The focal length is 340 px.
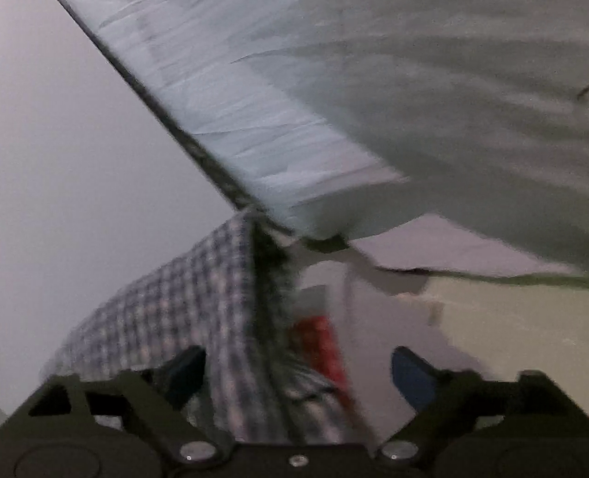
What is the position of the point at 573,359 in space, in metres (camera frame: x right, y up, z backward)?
(0.170, -0.069, -0.149)

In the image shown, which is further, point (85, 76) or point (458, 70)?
point (85, 76)

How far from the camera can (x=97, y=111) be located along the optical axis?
297mm

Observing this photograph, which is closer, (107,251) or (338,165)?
(338,165)

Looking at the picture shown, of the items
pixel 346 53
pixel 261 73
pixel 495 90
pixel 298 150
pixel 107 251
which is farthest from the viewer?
pixel 107 251

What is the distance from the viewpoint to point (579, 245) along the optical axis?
0.14 metres

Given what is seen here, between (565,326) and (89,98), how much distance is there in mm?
454

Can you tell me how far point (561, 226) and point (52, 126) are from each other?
426 mm

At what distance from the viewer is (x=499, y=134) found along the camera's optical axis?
0.441 ft

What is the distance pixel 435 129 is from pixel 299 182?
14.3 centimetres

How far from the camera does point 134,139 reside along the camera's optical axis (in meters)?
0.32

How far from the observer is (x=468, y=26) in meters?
0.10

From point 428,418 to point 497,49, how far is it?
13.2 centimetres

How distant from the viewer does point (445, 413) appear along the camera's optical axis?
0.06 m

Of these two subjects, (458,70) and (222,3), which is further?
(222,3)

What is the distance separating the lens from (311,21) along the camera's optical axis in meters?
0.15

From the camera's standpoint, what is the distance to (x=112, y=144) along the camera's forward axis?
31.1 cm

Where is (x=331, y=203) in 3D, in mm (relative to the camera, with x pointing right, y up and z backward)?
(31, 30, -288)

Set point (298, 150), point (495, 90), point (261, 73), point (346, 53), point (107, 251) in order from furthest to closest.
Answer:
point (107, 251)
point (298, 150)
point (261, 73)
point (346, 53)
point (495, 90)

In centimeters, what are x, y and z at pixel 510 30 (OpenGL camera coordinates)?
(8.0, 8.1, -9.3)

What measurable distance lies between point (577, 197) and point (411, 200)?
4.83 inches

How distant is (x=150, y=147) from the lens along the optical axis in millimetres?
327

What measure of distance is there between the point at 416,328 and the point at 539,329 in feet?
0.29
